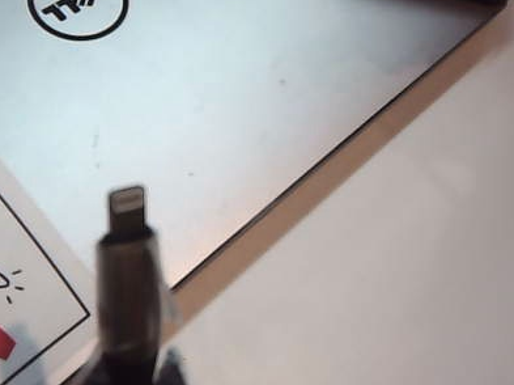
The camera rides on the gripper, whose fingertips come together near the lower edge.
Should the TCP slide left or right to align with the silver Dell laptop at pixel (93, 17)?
Looks like left.
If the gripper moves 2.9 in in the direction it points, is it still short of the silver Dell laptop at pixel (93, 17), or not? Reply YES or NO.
YES.
